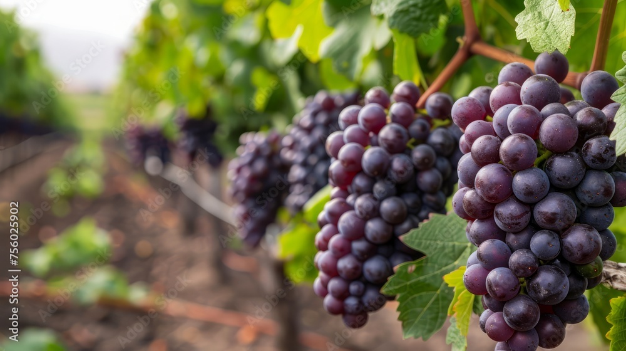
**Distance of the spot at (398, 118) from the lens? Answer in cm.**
41.3 cm.

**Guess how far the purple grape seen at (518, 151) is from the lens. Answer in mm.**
The camera is 294 mm from the purple grape seen at (518, 151).

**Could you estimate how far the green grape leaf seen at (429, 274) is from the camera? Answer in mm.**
It's 402 mm away.

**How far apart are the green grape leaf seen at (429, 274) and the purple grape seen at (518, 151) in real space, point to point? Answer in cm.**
Best guess: 13.2 cm.

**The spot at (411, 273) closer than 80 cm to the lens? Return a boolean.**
true

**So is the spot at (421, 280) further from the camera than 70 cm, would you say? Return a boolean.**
false

